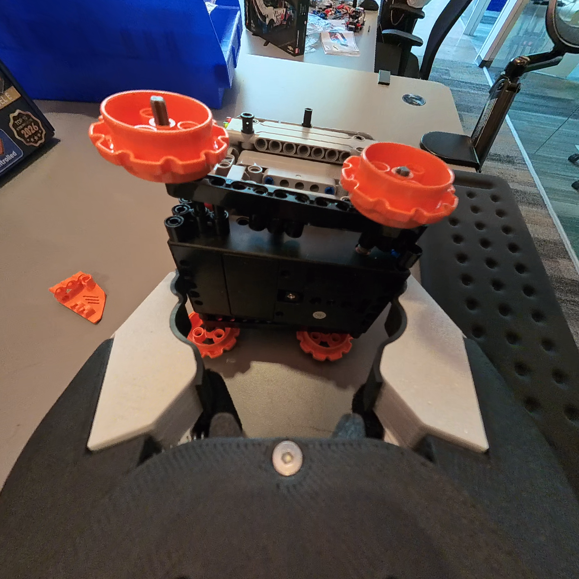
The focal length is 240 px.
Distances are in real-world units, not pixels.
How far is the spot at (542, 126) located from the spot at (510, 561)? Reply in plain English.

From the spot at (542, 126) to the spot at (510, 561) it is 371.3 cm.

i need the depth for the spot at (510, 561)
Reply in plain English.

Relative to the camera, the spot at (510, 561) sits at a depth of 3.8 cm.

Measure the spot at (91, 117) to the spot at (12, 23), straight line. Reply in plain English.

The spot at (12, 23) lies at a distance from the spot at (91, 117) of about 8.7 cm.

Tell me the distance from the viewpoint to the spot at (12, 23). Reply in plain English.

The distance from the camera to the spot at (12, 23) comes out to 25.0 cm.

Which is at less depth: the spot at (542, 126) or the spot at (507, 173)? Reply in plain English.

When the spot at (542, 126) and the spot at (507, 173) are compared by distance to the camera, the closer is the spot at (507, 173).

